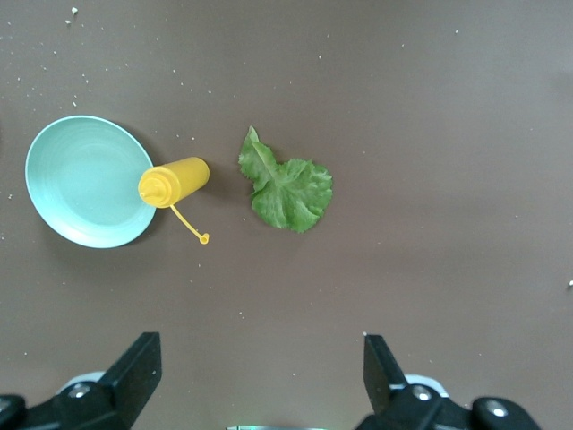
what is distance of the green lettuce leaf at pixel (287, 188) to the camera
Roughly is fine.
52 centimeters
please estimate depth for the yellow squeeze bottle at pixel (175, 183)
Roughly is fine.
39 centimeters
Between pixel (211, 106) and pixel (215, 342), which is further from where the shot was taken?
Pixel (215, 342)
i need the depth for the mint-green plate at pixel (81, 184)
Roughly is fine.
53 centimeters
ok so pixel (437, 294) and pixel (425, 59), which one is further away from the camera in this shot
Pixel (437, 294)
